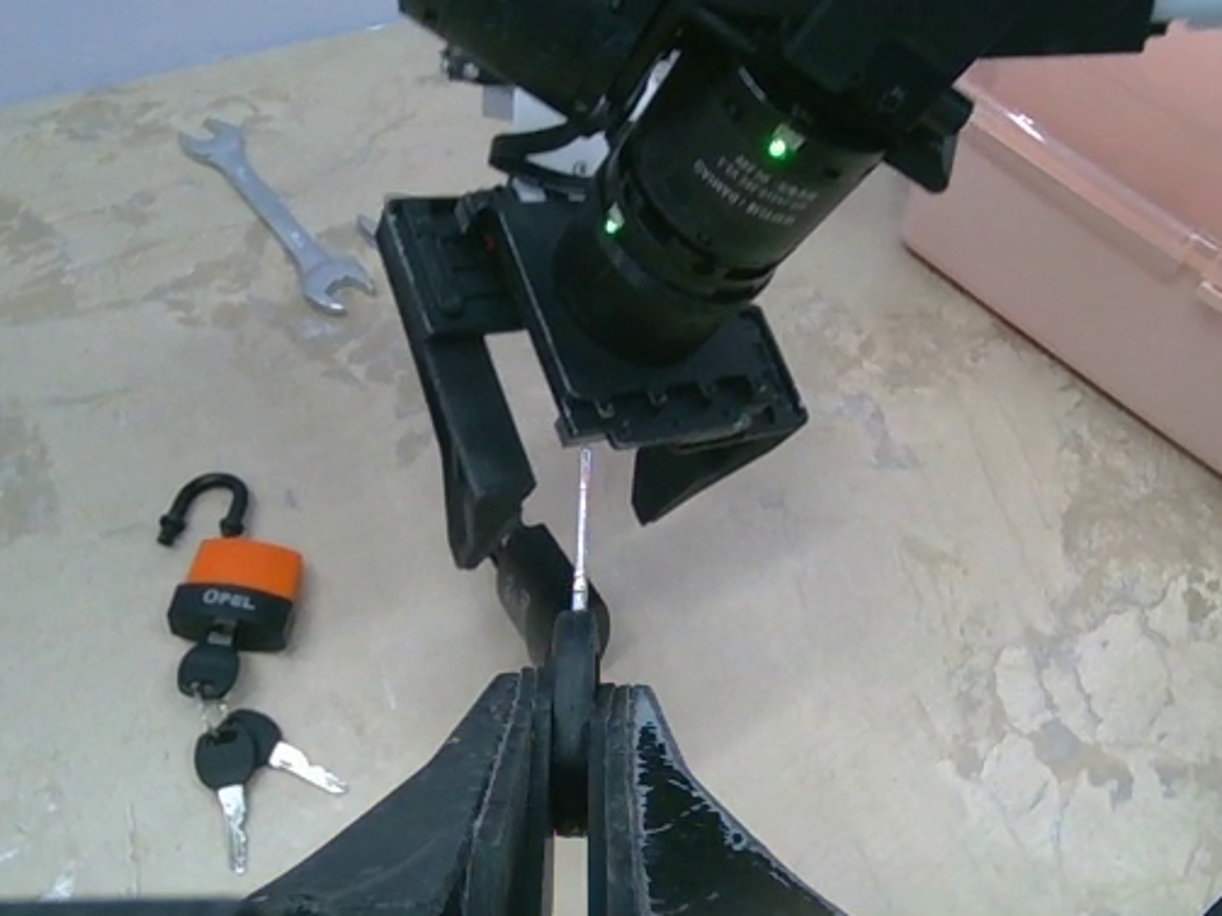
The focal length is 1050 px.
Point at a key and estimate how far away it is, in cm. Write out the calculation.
Pixel: (280, 756)
Edges: (234, 713), (320, 789)
Apparent size = sqrt((320 - 234)^2 + (789 - 713)^2) = 115 px
Real size: about 4.5 cm
Depth = focal length * real size / apparent size = 1050 * 4.5 / 115 = 41.1 cm
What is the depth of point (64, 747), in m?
0.392
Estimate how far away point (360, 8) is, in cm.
68.9
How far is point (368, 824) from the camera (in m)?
0.090
